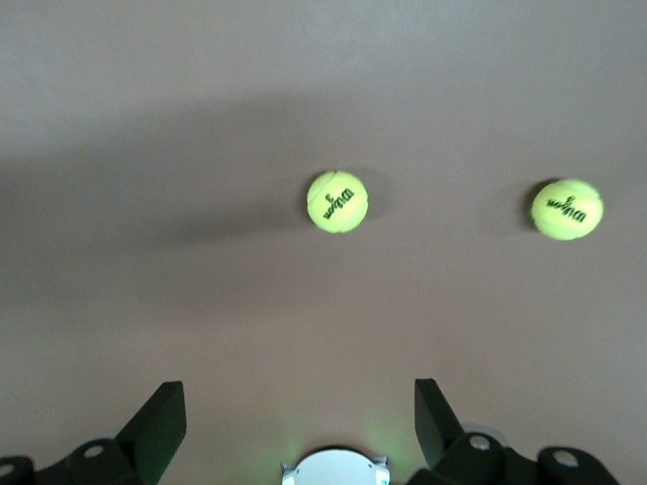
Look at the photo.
[INFO] fingertip-to-yellow-green tennis ball located at <567, 209> displacement: Right 10.8 inches, up 2.6 inches, forward 10.4 inches.
